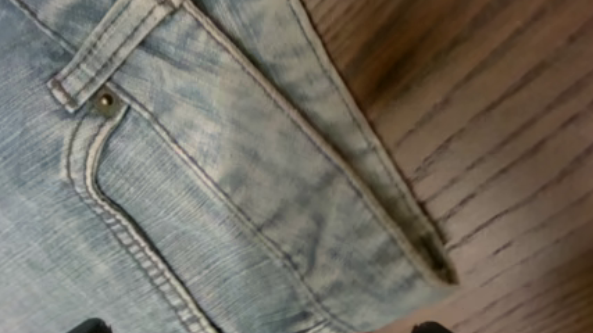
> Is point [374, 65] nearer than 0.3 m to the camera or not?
Yes
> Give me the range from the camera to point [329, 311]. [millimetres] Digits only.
156
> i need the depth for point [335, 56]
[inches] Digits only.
5.3
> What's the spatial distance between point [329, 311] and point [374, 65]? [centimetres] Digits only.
8.3
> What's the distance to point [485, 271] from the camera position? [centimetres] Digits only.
15.7
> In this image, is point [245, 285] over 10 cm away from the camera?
Yes
